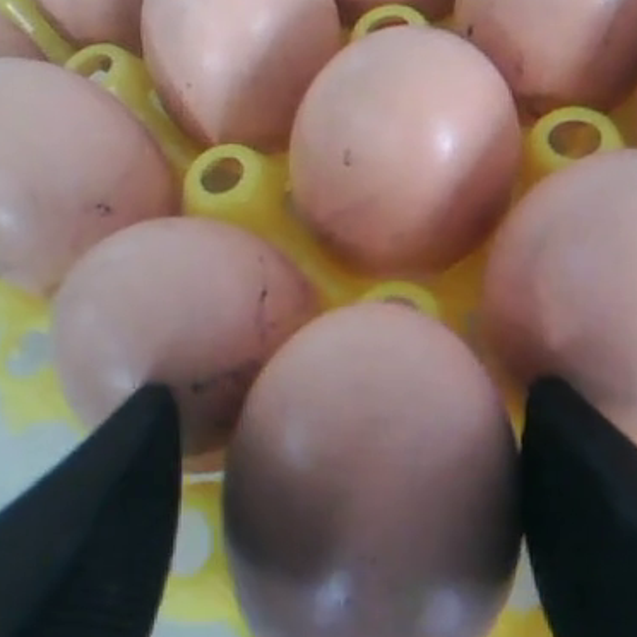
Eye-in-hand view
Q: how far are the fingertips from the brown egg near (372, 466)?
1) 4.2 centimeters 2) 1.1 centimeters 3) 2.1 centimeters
3

